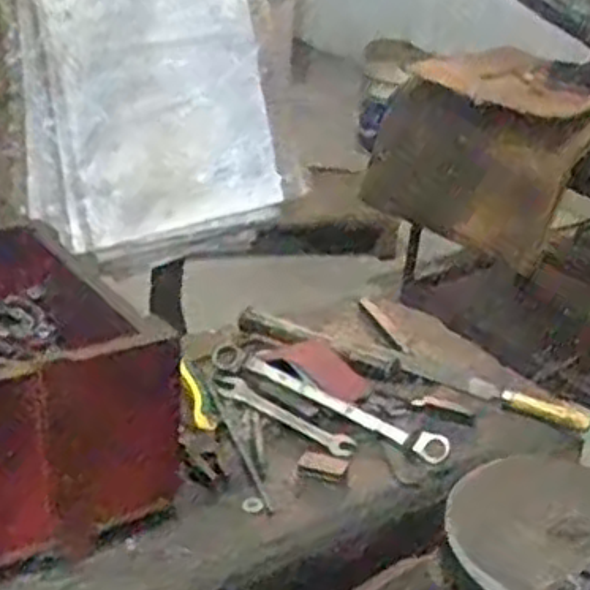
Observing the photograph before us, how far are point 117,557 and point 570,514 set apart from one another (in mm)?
344

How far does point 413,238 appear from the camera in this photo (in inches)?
42.66

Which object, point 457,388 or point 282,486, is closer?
point 282,486

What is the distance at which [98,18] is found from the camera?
0.933m

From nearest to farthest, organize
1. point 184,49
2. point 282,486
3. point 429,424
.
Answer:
point 282,486, point 429,424, point 184,49

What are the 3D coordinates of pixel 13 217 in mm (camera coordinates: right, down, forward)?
(-252, -68, 887)

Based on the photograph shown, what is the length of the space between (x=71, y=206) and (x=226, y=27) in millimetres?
258

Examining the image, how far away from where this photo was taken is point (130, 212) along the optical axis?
93.9cm

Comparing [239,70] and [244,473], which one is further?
[239,70]

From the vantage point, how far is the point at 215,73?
3.307 feet

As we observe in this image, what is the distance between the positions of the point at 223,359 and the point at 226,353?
10mm

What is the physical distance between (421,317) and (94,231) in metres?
0.405

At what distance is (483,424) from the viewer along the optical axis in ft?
2.921

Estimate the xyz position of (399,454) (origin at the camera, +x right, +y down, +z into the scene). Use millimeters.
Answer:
(94, 143, 840)

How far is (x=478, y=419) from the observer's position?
894 millimetres

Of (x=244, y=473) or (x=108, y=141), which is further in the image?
(x=108, y=141)

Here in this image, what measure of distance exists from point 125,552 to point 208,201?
0.393m

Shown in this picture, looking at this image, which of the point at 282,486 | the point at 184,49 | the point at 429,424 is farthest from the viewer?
the point at 184,49

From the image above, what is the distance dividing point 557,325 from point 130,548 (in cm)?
59.1

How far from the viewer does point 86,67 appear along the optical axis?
920mm

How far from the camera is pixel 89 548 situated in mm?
695

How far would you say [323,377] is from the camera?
91.0cm

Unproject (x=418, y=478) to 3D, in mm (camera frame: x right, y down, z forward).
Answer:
(109, 162, 824)
